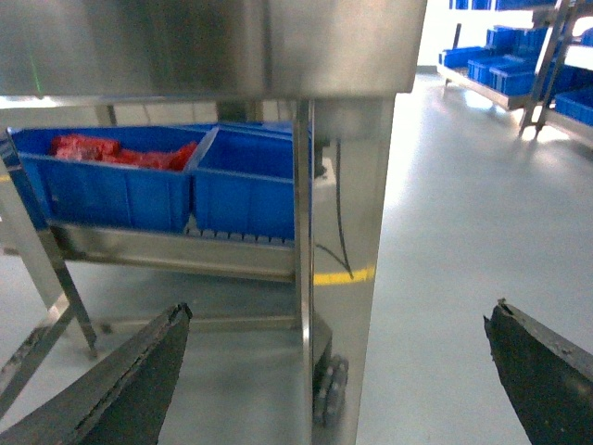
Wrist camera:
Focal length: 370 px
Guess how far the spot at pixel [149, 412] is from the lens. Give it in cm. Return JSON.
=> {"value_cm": 8.3}
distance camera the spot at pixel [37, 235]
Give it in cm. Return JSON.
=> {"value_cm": 75.9}
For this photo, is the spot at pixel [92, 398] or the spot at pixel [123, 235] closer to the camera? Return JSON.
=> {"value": "spot at pixel [92, 398]"}
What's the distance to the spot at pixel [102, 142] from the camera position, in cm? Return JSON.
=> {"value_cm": 109.4}
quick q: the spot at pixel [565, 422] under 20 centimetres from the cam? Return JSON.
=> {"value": true}
